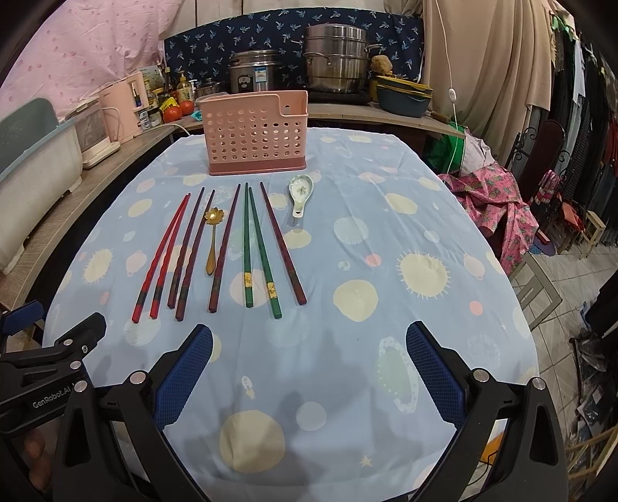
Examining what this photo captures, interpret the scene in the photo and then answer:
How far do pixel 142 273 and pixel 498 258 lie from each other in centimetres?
103.2

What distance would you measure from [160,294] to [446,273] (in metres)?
0.33

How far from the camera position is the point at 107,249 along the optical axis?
10.75 inches

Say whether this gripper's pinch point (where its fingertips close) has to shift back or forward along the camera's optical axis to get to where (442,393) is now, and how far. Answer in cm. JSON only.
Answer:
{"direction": "back", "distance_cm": 5.9}

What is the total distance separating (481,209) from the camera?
78.1 centimetres

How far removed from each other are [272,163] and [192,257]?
0.23 metres

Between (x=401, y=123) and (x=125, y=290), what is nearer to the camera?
(x=125, y=290)

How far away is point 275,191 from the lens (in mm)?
365

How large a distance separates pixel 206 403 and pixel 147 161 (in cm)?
66.6

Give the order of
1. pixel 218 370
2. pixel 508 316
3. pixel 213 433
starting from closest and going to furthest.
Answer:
pixel 213 433 < pixel 218 370 < pixel 508 316

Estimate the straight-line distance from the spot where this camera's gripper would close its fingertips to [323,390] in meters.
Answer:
0.08

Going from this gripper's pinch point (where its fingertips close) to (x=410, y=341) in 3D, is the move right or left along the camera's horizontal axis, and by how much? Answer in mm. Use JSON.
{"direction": "right", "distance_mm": 48}

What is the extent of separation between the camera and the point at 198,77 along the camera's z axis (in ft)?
3.21

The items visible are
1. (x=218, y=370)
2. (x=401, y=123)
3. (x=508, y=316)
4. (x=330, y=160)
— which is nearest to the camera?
(x=218, y=370)

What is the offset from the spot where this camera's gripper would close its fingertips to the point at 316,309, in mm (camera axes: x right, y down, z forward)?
(4, 11, 97)

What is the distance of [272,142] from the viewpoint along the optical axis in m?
0.38

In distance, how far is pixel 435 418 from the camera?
5.94 inches

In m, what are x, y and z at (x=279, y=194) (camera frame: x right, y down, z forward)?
(-0.048, -0.100, 0.358)

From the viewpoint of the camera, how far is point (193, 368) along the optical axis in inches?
3.46

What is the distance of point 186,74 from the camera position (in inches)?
37.26

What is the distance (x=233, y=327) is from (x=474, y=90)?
1.52m

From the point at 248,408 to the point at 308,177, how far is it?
35.2 centimetres

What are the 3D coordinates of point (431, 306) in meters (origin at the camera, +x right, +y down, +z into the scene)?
(0.129, 0.049, 0.229)

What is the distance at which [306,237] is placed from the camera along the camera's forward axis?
0.29m

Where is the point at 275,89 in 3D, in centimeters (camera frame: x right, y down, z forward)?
(-16.2, -78.5, 89.3)

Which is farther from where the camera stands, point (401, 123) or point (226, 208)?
point (401, 123)

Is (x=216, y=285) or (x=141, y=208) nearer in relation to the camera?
(x=216, y=285)
